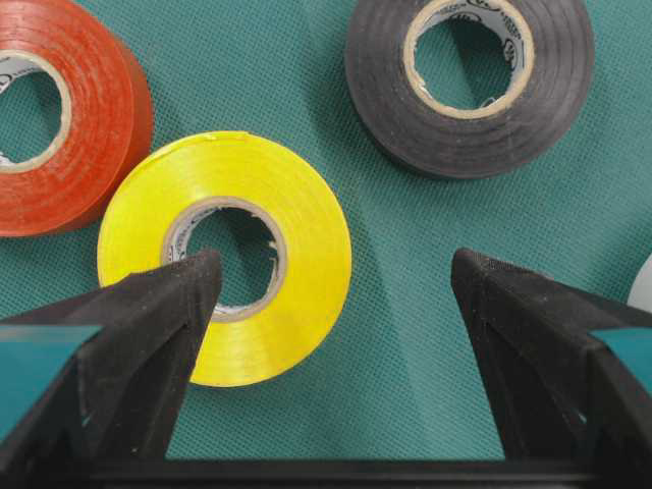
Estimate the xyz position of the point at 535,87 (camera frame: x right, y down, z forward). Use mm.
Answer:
(61, -41, 187)

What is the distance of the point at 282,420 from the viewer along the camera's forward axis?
0.209 metres

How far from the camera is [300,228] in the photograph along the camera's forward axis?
19.0cm

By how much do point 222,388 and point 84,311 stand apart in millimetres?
117

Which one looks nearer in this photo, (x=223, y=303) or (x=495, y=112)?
(x=495, y=112)

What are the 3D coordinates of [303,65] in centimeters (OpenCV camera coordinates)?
(-0.6, -5.3, 20.9)

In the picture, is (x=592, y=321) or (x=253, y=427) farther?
(x=253, y=427)

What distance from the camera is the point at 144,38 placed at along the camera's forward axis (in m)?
0.210

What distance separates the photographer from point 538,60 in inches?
7.37

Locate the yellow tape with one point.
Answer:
[226, 255]

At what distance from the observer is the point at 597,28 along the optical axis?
20.6 centimetres

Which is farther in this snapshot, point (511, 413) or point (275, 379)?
point (275, 379)

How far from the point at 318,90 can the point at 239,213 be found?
4.6 cm

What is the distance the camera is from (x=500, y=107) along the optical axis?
188 millimetres

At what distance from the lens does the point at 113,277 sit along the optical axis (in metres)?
0.192

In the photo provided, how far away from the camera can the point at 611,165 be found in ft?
0.674

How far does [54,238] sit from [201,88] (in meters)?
0.068
